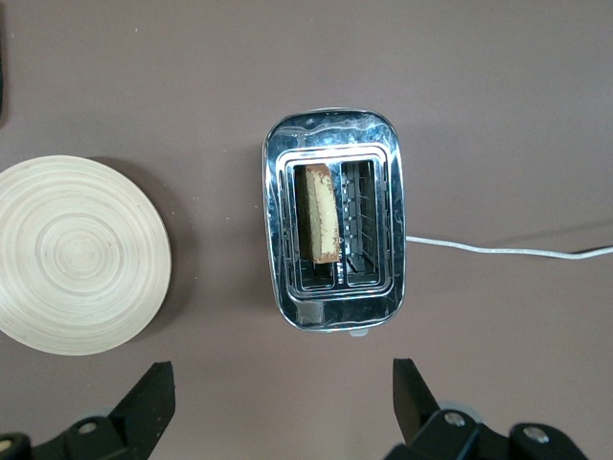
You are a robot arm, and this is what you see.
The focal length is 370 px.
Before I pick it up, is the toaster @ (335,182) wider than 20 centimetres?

No

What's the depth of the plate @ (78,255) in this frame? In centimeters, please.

56.4 centimetres or so.

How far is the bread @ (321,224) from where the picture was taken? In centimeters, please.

That's 36.3 centimetres.

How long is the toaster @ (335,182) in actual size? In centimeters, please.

24.6 centimetres.

